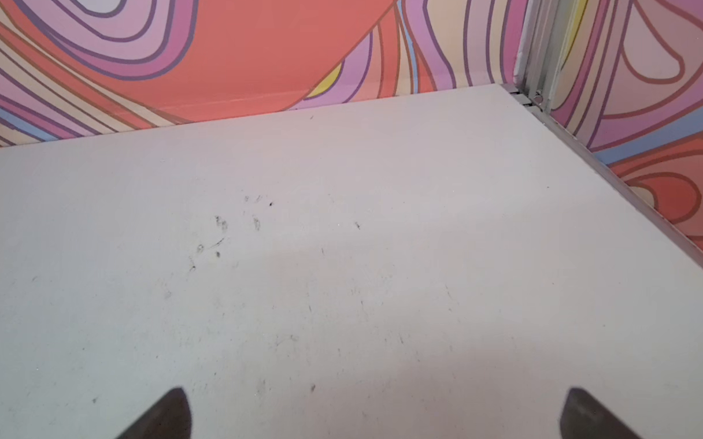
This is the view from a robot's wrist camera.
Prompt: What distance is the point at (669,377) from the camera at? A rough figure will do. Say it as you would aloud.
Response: eight inches

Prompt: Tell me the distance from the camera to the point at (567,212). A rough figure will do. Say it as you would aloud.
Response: eleven inches

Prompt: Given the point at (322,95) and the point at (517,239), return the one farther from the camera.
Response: the point at (322,95)

